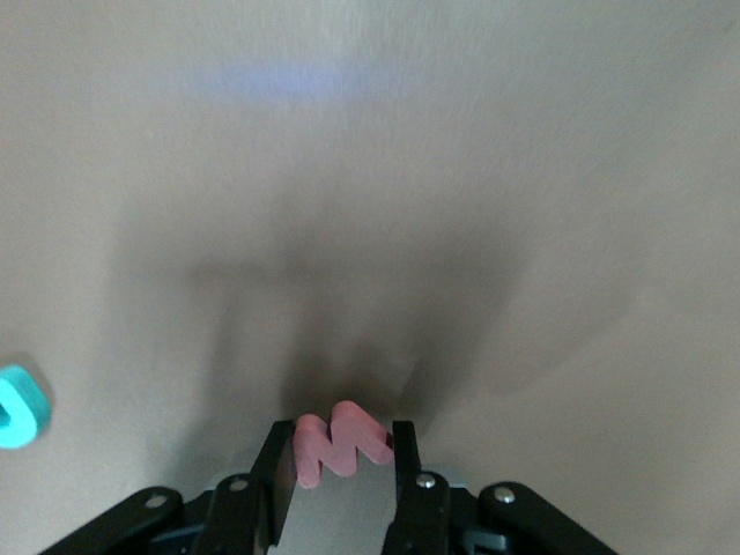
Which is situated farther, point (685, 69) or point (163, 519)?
point (685, 69)

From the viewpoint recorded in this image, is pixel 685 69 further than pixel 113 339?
No

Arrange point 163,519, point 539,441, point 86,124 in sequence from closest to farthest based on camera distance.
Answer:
point 163,519, point 86,124, point 539,441

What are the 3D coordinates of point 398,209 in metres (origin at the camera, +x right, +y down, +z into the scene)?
(0.008, -0.021, 0.138)

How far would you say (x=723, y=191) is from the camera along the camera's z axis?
0.14m

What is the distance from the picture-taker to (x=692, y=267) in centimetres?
14.8

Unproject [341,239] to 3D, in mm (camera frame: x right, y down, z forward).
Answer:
(-10, -12, 140)

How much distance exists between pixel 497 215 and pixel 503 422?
0.256 feet

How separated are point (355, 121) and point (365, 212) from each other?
27mm

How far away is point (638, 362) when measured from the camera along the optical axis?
0.16 metres

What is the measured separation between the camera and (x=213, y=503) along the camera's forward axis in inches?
4.24

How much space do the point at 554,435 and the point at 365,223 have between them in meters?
0.11

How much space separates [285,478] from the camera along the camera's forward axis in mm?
138

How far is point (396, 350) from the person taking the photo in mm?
154

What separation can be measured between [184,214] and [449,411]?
11.2cm

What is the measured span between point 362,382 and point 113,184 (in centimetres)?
10.1

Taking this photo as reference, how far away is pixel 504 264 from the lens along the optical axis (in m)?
0.14

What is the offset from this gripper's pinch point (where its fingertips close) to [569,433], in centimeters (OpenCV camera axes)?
(8.5, -0.1, 0.5)

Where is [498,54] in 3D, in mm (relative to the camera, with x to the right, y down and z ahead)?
(36, -63, 125)

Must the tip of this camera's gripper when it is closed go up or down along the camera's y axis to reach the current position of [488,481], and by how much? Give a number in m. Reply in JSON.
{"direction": "down", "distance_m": 0.019}

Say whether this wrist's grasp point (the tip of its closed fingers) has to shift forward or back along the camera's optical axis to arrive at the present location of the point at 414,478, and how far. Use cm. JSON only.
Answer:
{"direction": "back", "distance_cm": 4.6}

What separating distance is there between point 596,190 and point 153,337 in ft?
0.49

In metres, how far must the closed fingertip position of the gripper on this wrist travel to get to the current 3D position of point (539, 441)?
0.07

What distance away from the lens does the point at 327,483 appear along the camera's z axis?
0.17 meters

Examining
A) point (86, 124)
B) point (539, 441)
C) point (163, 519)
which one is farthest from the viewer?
point (539, 441)

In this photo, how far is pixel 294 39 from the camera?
0.400ft
